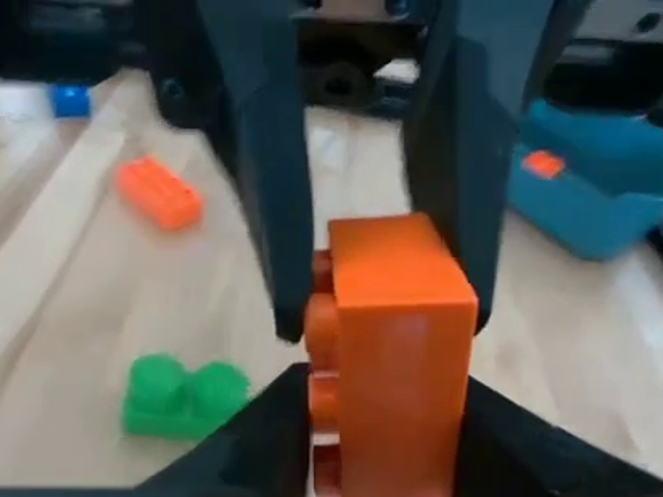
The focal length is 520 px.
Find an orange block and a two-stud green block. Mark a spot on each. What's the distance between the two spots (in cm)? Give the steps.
Orange block: at (155, 192), depth ≈ 38.0 cm
Two-stud green block: at (179, 401), depth ≈ 26.0 cm
Difference across the image ≈ 13.7 cm
Depth difference = 38.0 - 26.0 = 12.0 cm
Straight-line distance = √(difference across the image² + depth difference²) = √(13.7² + 12.0²) = 18.2 cm
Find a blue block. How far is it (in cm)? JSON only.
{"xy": [68, 111], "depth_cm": 45.6}
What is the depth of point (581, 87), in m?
0.14
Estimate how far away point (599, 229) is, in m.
0.43
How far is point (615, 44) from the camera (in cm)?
13.2
